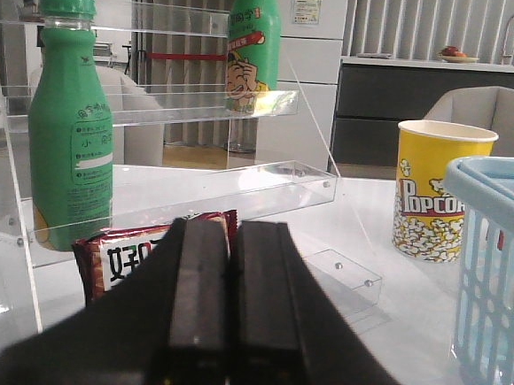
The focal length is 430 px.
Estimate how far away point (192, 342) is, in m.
0.07
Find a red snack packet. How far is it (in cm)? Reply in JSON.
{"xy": [107, 257], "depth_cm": 32.7}
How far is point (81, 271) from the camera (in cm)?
32.6
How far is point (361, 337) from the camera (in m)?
0.43
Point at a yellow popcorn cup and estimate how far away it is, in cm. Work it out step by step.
Position in the image: (428, 214)
Edge pixels: (432, 261), (449, 123)
Size in the image = sqrt((449 - 432)**2 + (261 - 123)**2) = 139 px
True size ~ 19.9 cm
Depth = focal length * true size / size in the image = 430 * 19.9 / 139 = 61.6 cm
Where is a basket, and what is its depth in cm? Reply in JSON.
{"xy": [481, 180], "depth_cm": 32.9}
